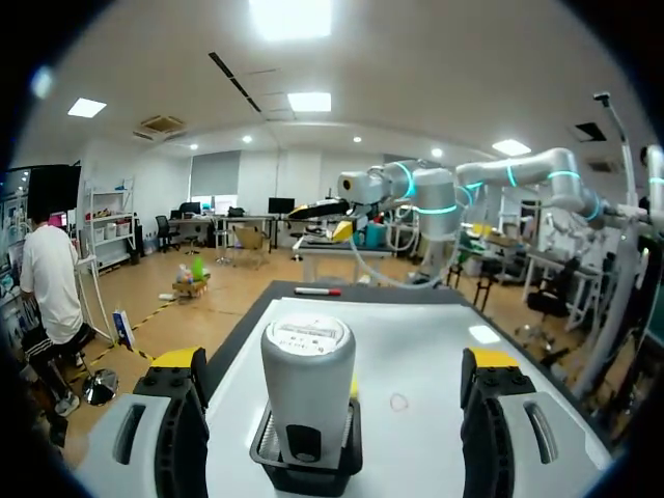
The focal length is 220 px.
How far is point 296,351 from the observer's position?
89 millimetres

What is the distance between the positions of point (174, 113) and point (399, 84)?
3377 mm

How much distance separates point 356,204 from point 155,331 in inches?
79.49

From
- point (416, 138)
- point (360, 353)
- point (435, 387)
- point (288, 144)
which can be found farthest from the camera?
point (288, 144)

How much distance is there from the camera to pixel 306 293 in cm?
66.2

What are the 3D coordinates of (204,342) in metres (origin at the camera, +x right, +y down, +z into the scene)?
(-1.048, 0.681, 1.415)

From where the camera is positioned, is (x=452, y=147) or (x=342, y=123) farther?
(x=452, y=147)

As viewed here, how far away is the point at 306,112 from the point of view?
9.877 ft

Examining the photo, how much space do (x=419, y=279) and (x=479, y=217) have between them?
3.154 meters

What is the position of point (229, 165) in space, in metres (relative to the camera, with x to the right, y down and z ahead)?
(-2.690, -2.287, 4.687)

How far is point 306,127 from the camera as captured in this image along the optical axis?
3.533 metres

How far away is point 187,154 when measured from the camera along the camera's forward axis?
4.207 m

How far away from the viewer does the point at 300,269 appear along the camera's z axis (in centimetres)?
366.4

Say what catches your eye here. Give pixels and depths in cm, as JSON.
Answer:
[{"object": "probe", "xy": [305, 380], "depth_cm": 8.8}]

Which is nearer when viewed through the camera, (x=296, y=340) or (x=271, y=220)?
(x=296, y=340)

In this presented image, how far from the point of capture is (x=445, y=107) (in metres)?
2.276

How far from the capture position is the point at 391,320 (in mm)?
521

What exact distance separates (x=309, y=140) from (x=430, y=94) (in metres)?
2.925
